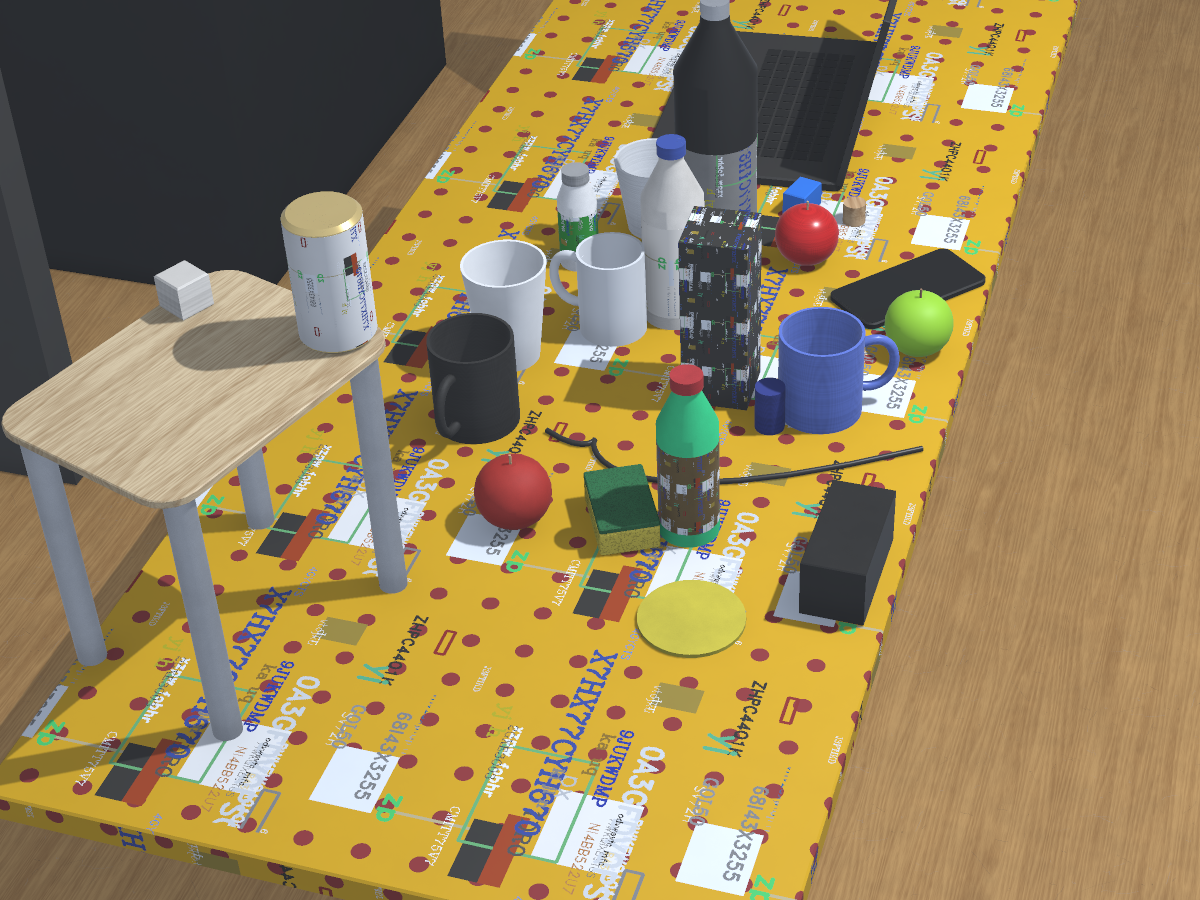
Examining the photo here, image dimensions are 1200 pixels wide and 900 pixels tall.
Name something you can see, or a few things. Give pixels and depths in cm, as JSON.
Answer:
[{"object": "block", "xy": [847, 552], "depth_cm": 183.9}, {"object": "box", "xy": [722, 302], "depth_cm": 203.0}]

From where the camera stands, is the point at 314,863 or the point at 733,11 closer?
the point at 314,863

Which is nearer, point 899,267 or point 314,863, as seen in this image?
point 314,863

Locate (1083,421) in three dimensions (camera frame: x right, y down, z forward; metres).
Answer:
(0.748, -0.044, 3.239)

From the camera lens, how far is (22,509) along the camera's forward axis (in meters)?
3.18

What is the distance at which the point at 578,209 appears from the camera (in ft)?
7.43

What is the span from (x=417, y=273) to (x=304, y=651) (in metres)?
0.60

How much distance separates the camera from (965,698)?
109.67 inches

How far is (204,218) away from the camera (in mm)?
3511

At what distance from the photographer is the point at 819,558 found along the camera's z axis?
1.83 meters

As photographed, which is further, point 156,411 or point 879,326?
point 879,326

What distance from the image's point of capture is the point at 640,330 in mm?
2205

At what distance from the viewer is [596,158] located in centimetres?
250.3

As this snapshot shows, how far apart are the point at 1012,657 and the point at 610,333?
0.94 meters

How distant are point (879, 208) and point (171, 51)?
140.9cm

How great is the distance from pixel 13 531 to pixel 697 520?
1.55 meters

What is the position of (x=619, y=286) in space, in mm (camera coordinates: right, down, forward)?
(20, -168, 2154)

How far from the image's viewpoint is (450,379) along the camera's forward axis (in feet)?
6.63
